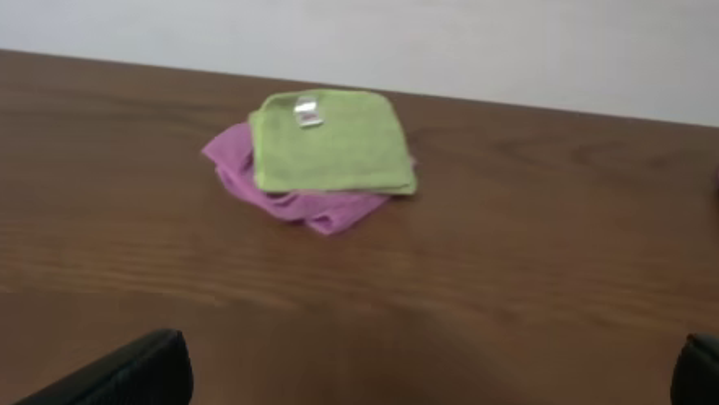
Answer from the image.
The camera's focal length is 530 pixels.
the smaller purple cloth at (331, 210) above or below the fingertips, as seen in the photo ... Above.
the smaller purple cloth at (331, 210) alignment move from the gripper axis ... Left by 8.8 centimeters; down by 17.4 centimeters.
